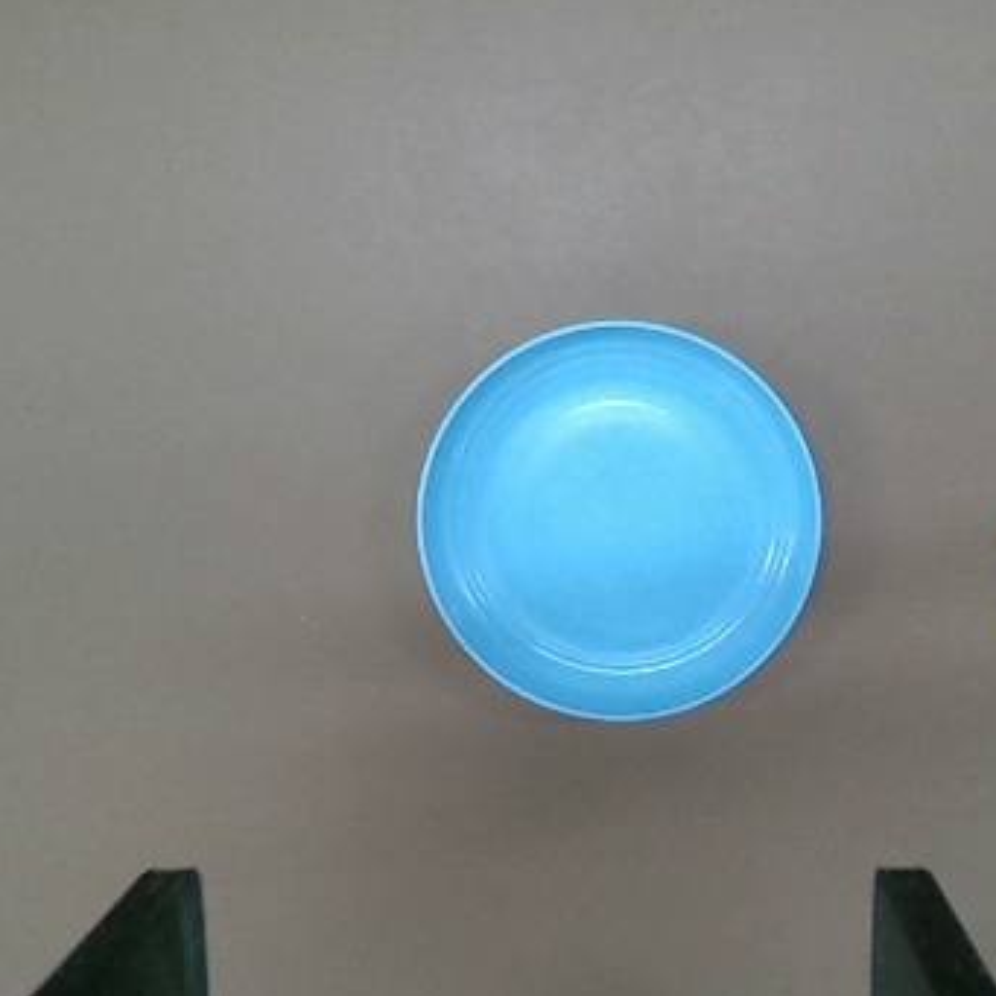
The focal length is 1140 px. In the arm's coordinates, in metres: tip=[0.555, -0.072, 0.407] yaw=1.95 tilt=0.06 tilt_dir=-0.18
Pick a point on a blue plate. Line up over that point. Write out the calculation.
Blue plate: at (620, 483)
Where the gripper would land: (619, 477)
Offset right in the image ≈ 0.001 m
Offset up in the image ≈ -0.003 m
Image right, in the arm's axes = (cos(yaw), sin(yaw)) = (cos(1.95), sin(1.95)) = (-0.370, 0.929)
Image up, in the arm's axes = (-sin(yaw), cos(yaw)) = (-0.929, -0.370)
Move = offset right · image right + offset up · image up = 0.001 · (-0.370, 0.929) + (-0.003) · (-0.929, -0.370) = (0.002, 0.002) m
Target = tip + move = (0.555, -0.072) + (0.002, 0.002) = (0.557, -0.070) m
Length of the move = √(0.002² + 0.002²) = 0.003 m
Lined up before moving (within 0.02 m)? 0.003 < 0.02, so yes
